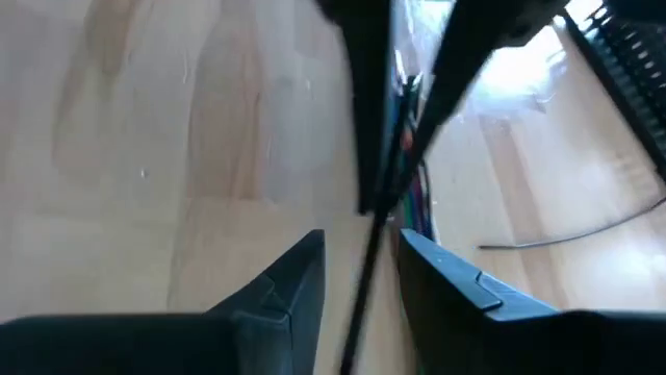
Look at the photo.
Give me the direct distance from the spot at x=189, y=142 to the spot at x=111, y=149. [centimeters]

2.6

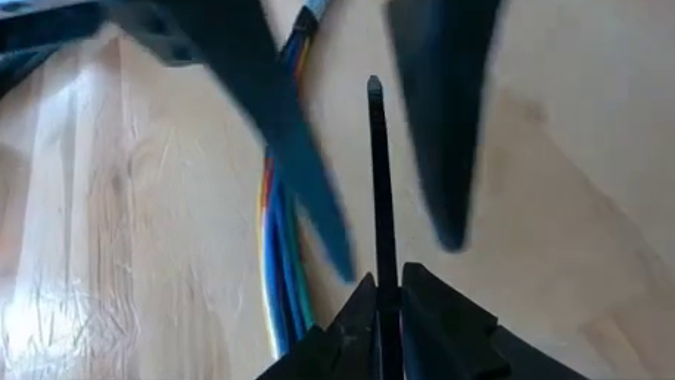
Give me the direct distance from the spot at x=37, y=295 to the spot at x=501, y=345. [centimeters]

26.3

